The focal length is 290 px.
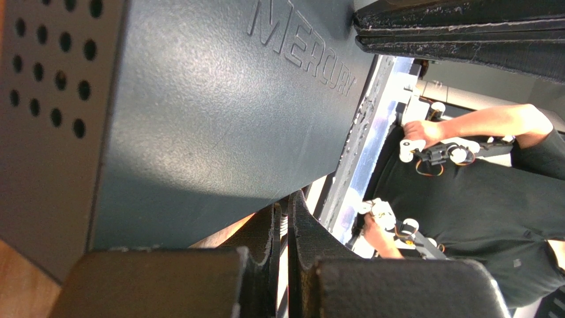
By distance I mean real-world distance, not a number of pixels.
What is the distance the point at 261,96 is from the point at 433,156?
2.979ft

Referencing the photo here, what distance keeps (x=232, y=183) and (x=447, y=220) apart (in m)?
0.930

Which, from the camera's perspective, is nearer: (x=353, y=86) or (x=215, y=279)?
(x=215, y=279)

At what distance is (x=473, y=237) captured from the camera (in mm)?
821

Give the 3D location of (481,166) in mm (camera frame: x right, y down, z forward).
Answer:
(593, 15, 863)

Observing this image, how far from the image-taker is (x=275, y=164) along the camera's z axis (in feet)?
0.314

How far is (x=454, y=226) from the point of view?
838mm

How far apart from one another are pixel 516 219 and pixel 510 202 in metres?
0.048

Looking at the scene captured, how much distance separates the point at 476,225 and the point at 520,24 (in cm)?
91.6

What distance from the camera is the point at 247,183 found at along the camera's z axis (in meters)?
0.083

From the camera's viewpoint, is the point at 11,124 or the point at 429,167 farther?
the point at 429,167

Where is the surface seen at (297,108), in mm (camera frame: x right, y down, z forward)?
(4, -17, 94)

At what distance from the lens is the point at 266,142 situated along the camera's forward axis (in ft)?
0.274

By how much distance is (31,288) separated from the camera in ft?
0.191

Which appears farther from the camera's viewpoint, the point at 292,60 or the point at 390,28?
the point at 390,28

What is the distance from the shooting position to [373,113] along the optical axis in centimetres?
40.5

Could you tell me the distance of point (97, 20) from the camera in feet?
0.116

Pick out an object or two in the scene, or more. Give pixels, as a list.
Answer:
- plug [284, 223]
